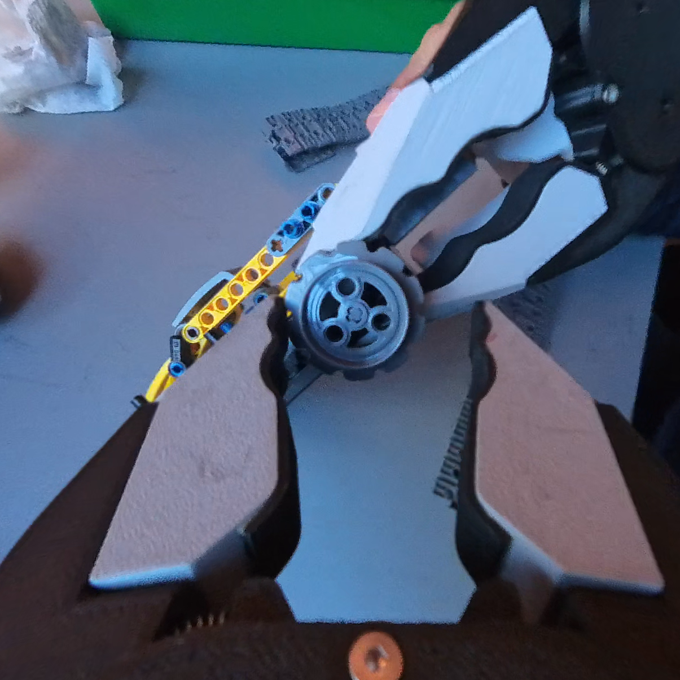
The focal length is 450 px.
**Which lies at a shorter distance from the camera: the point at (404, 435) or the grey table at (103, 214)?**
the point at (404, 435)

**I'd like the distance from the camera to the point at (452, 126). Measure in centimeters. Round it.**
13 centimeters

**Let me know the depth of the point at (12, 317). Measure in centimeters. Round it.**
29 centimeters

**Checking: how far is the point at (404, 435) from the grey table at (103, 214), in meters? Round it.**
0.25 meters

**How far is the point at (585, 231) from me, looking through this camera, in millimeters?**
151 millimeters

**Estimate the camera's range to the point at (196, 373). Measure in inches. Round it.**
4 inches

